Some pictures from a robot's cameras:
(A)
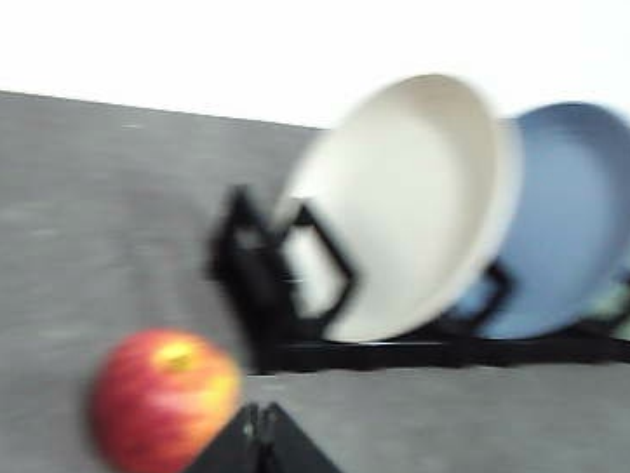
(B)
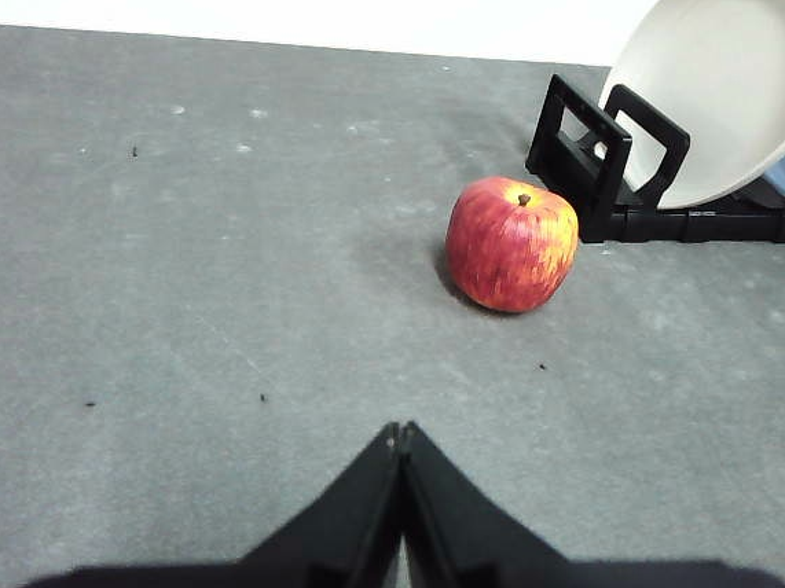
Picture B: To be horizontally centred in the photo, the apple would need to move left.
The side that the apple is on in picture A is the left.
